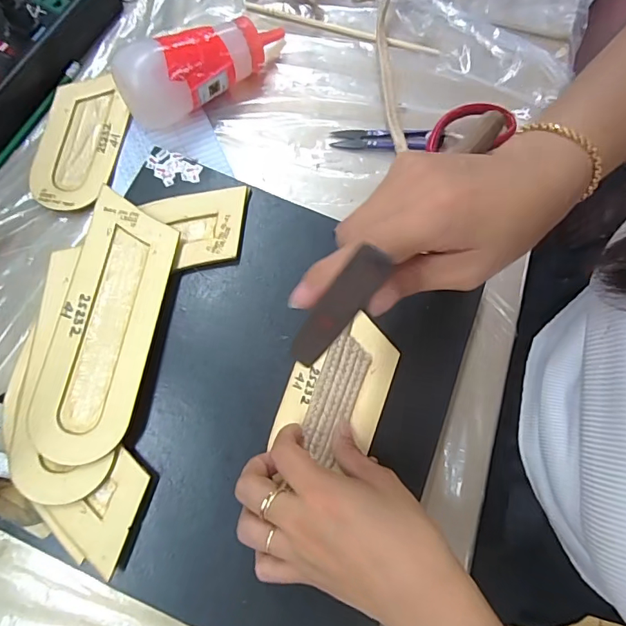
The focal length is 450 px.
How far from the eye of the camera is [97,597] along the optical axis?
0.31 m

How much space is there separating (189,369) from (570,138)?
0.942 ft

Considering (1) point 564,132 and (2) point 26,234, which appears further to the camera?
(2) point 26,234

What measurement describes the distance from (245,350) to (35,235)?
8.38 inches

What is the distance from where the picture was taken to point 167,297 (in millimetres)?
345

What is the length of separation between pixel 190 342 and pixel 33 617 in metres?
0.21

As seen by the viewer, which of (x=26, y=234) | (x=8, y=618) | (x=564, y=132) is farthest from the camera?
(x=26, y=234)

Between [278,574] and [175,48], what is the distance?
396 mm

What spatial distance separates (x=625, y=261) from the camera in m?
0.22

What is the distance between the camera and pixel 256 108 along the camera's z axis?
0.42 m

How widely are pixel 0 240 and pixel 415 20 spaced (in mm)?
433

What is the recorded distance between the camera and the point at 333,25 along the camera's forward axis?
0.45 metres

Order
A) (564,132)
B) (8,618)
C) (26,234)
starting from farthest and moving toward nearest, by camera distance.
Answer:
(26,234)
(8,618)
(564,132)

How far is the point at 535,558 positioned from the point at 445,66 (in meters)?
0.44

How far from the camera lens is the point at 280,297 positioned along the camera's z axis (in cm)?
35.3

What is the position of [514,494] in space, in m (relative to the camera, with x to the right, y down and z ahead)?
(0.155, 0.140, 0.348)

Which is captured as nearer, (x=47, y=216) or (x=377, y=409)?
(x=377, y=409)

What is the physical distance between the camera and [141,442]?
32.2 centimetres

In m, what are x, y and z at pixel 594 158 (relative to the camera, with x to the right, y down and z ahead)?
(0.152, -0.084, 0.245)

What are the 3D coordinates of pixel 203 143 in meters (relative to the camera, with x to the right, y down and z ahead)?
(-0.100, -0.154, 0.412)

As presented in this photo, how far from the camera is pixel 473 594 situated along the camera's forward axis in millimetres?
228

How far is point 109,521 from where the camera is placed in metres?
0.29

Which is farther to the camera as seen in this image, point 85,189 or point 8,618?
point 85,189
